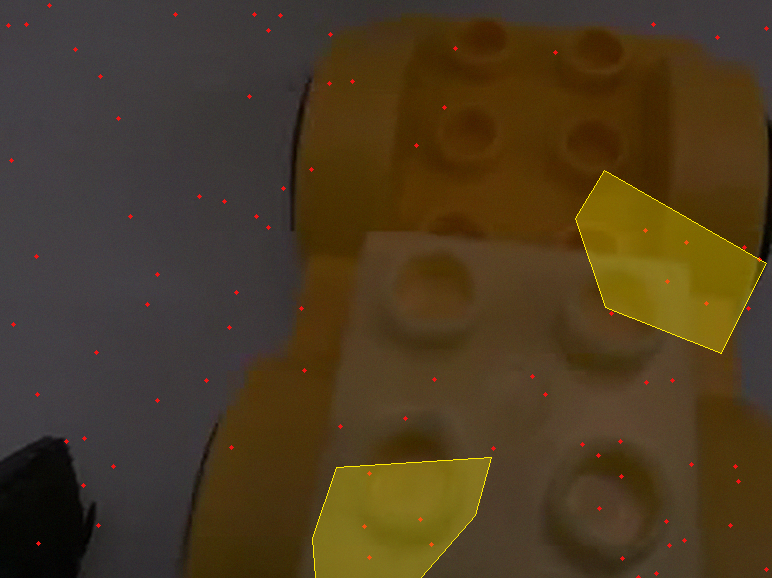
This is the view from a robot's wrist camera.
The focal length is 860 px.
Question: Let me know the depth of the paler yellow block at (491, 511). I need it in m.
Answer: 0.068 metres

